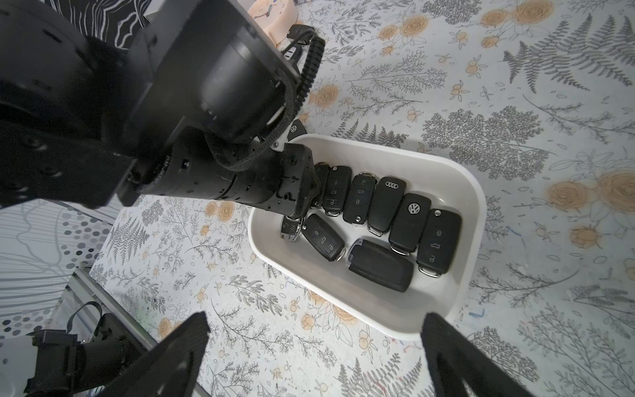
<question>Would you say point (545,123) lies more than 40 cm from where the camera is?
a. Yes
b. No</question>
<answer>b.</answer>
